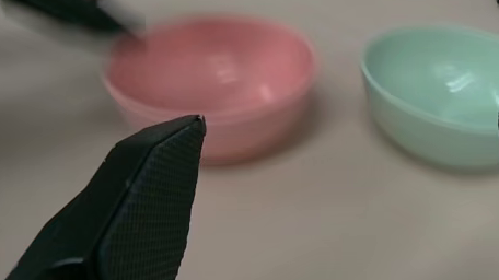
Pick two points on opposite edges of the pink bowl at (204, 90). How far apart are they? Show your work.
Actual span: about 11.6 cm
Opposite edges: (110, 95), (314, 85)
Apparent span = sqrt((314 - 110)^2 + (95 - 85)^2) = 204 px
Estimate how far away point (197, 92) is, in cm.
31.6
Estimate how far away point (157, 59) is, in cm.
30.0
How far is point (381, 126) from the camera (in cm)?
28.4
